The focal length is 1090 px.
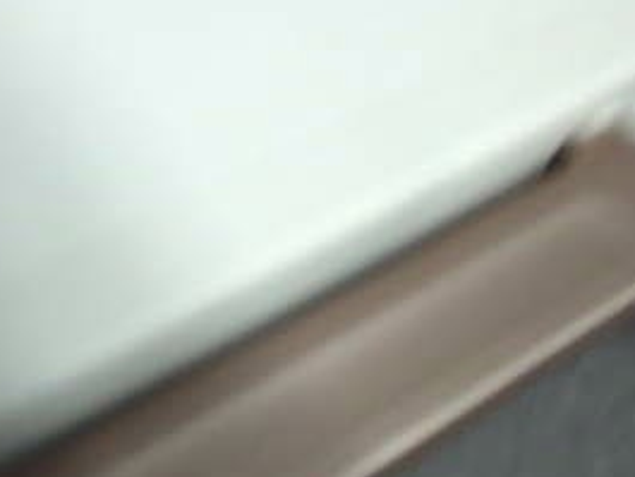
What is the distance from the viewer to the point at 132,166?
142mm

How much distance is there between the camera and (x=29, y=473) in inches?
5.11

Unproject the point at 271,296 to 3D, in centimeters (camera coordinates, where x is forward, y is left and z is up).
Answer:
(14.3, 0.6, -0.8)

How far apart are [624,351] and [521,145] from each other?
0.812 feet

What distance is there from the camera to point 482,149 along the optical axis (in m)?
0.156

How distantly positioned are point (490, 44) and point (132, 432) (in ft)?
0.254

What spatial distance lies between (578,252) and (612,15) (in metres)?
0.039

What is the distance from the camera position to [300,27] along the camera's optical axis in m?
0.159

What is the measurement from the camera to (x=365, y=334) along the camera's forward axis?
14.7 cm

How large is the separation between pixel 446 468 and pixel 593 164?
0.658 feet

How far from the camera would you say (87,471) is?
13.1cm

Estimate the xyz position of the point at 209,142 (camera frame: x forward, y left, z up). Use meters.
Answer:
(0.146, 0.014, 0.013)

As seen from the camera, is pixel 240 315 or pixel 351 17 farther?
pixel 351 17

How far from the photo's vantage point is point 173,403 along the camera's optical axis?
0.138 meters

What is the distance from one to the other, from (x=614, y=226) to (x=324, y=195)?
47mm

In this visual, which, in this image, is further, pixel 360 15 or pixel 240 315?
pixel 360 15

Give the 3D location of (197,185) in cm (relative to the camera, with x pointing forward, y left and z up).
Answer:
(14.2, 1.5, 0.7)

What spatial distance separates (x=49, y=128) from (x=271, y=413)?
0.152 feet

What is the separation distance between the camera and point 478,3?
0.552ft

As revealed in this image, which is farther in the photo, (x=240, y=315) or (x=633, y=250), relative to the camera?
(x=633, y=250)

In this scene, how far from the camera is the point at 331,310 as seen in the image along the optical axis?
0.487 feet
